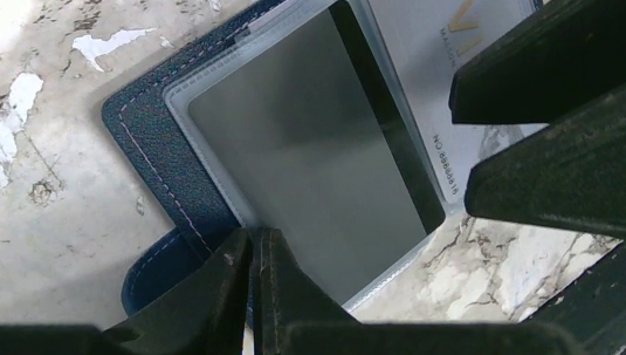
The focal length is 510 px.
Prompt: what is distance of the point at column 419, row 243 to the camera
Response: 18.2 cm

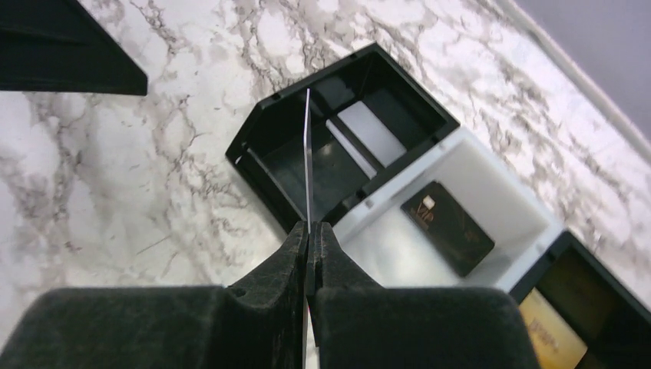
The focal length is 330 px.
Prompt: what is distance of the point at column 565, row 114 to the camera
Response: 43.7 cm

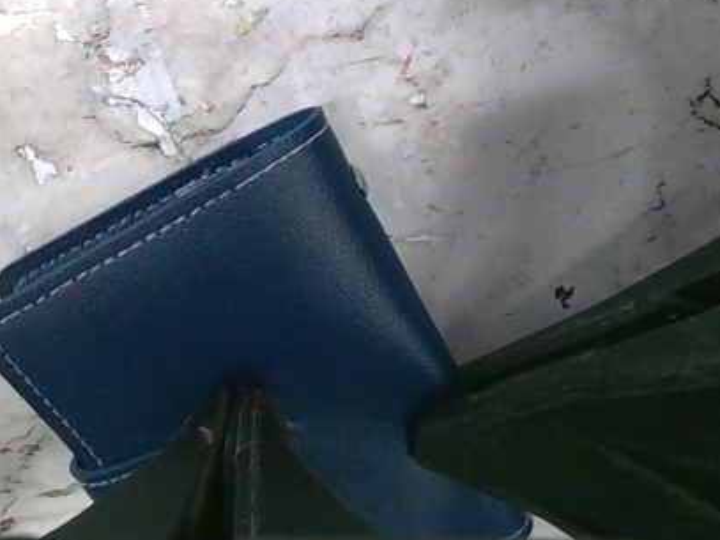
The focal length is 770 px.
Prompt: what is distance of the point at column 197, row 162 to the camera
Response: 14.8 cm

